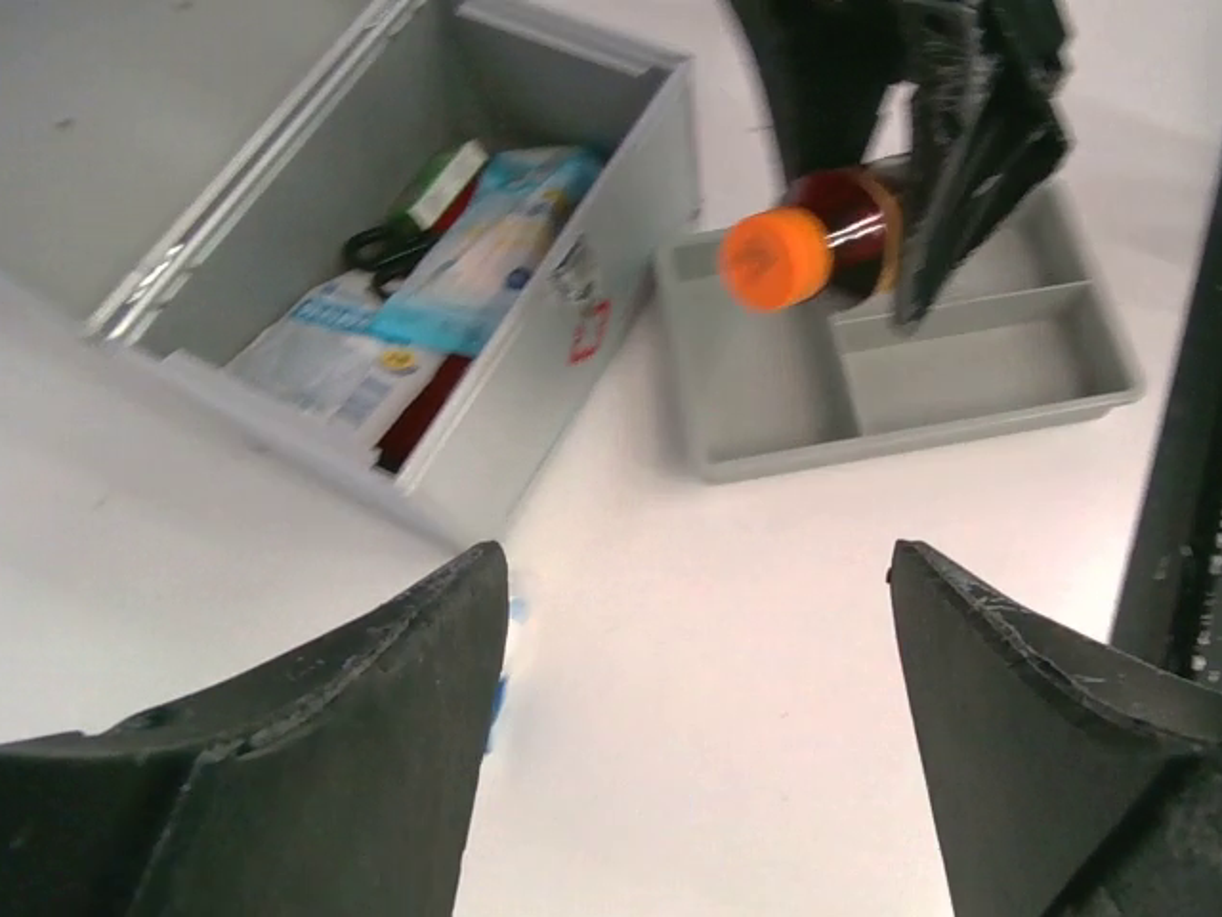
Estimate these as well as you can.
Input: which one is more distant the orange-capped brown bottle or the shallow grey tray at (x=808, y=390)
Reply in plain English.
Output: Of the two, the orange-capped brown bottle and the shallow grey tray at (x=808, y=390), the farther is the shallow grey tray.
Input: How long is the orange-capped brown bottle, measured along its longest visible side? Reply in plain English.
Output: At its longest, the orange-capped brown bottle measures roughly 59 mm.
